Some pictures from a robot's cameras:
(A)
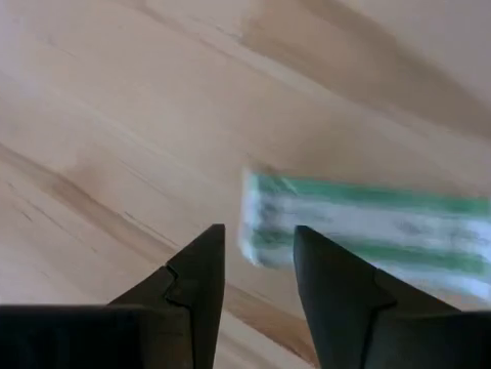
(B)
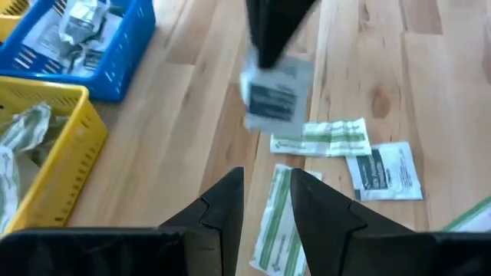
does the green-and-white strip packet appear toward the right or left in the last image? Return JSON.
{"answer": "right"}
